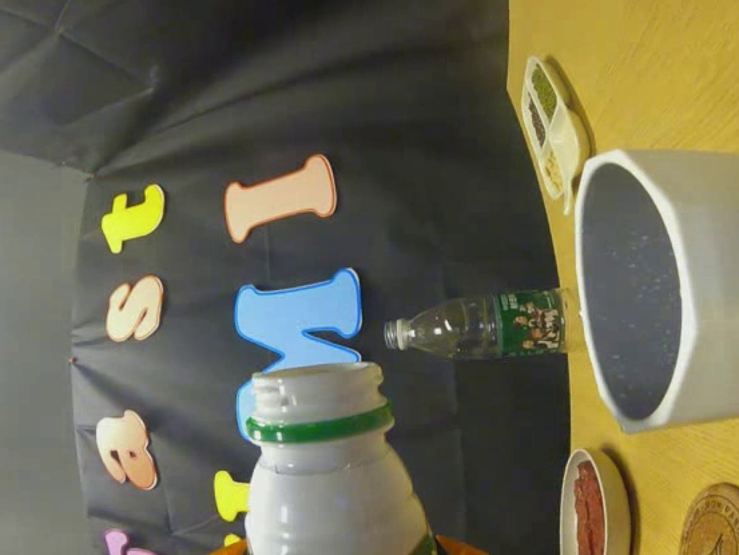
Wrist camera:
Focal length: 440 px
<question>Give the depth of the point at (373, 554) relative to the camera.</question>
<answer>0.083 metres</answer>
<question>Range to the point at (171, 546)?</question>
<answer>0.826 metres</answer>
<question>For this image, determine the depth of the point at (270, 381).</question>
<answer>0.100 metres</answer>
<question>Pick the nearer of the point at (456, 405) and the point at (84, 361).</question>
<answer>the point at (456, 405)</answer>
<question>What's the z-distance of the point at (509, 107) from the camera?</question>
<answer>0.806 metres</answer>
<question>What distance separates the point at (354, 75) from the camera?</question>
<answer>0.841 metres</answer>
